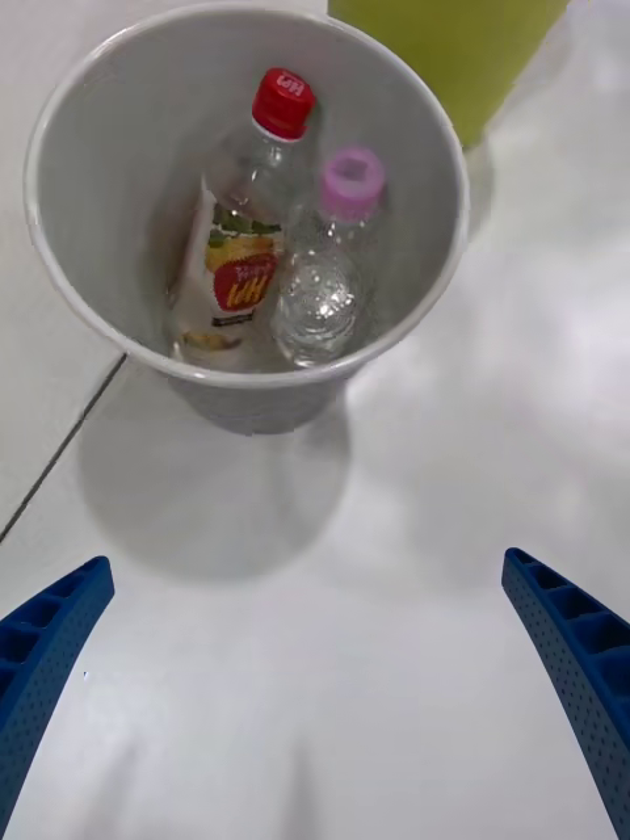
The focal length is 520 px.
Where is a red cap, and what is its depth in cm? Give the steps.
Location: (281, 103)
Opposite edges: (272, 133), (295, 74)
Apparent span = sqrt((295 - 272)^2 + (133 - 74)^2) = 63 px
True span ≈ 3.4 cm
Distance from the camera = focal length * true span / apparent span = 520 * 3.4 / 63 = 28.1 cm
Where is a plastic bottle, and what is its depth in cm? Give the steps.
Location: (331, 260)
Opposite edges: (288, 245), (377, 270)
Apparent span = sqrt((377 - 288)^2 + (270 - 245)^2) = 92 px
True span ≈ 5.9 cm
Distance from the camera = focal length * true span / apparent span = 520 * 5.9 / 92 = 33.3 cm
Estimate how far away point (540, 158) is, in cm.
53.4
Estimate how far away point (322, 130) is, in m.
0.315
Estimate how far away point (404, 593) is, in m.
0.425
